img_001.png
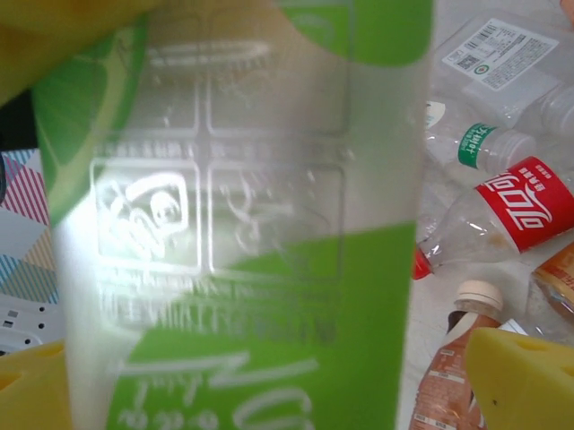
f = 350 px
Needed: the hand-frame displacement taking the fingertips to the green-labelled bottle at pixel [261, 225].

Left by 0.4 cm / up by 4.9 cm / back by 2.4 cm.

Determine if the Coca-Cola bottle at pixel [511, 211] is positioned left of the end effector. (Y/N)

N.

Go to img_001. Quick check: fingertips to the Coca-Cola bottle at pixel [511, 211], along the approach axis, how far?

Roughly 16.0 cm.

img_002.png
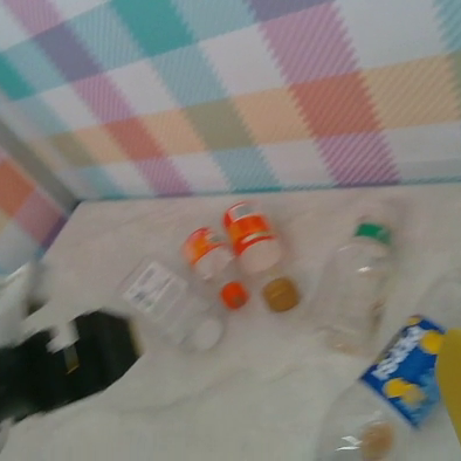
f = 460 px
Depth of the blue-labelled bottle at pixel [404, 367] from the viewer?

Roughly 37.3 cm.

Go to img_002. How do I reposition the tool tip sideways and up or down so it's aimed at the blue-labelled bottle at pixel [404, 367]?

Right by 16.5 cm / down by 22.9 cm.

